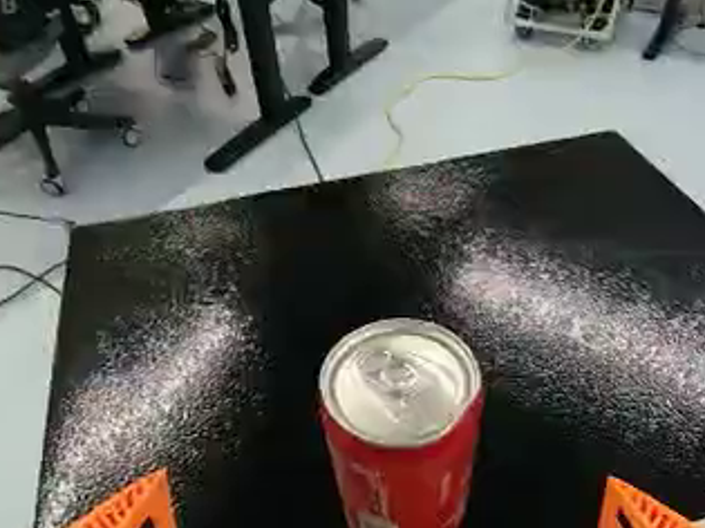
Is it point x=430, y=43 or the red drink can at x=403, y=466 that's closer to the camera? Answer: red drink can at x=403, y=466
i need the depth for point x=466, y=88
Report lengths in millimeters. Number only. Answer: 2474
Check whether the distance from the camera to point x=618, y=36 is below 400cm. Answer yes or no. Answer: Yes.
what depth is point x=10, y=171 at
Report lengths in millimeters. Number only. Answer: 2126
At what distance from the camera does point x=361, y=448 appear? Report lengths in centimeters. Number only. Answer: 17.3
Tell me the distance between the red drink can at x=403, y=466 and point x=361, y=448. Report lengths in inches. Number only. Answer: 0.6
